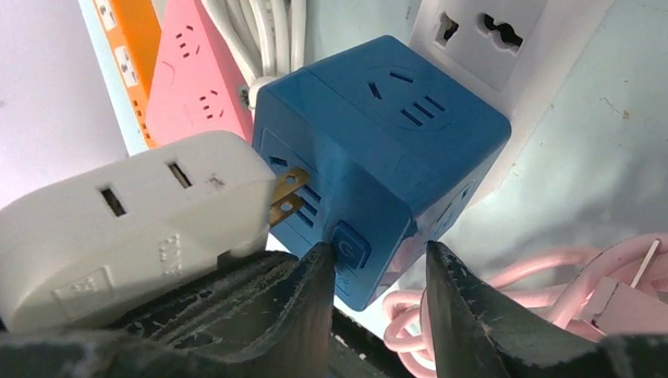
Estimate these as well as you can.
Prompt: Find the distance between the spot at (50,96) and the camera.
Response: 662 mm

Prompt: If I'm looking through this camera, how far away is the spot at (149,208)?
Response: 92 mm

Prompt: Is the spot at (357,59) less than 400 mm from the camera?
Response: yes

Prompt: Tell me how far into the scene the spot at (489,219) sits, measured from the camera.
Response: 211 mm

Prompt: Along the viewing direction, how far away is the spot at (448,134)?
Response: 138 mm

Prompt: Is it the spot at (92,12) or the spot at (577,242) that's farther from the camera?
Response: the spot at (92,12)

Prompt: Distance of the spot at (489,219) relative to the spot at (577,242)?
Response: 42 mm

Prompt: how far is it the spot at (448,134) to the spot at (357,59)
Response: 39 mm

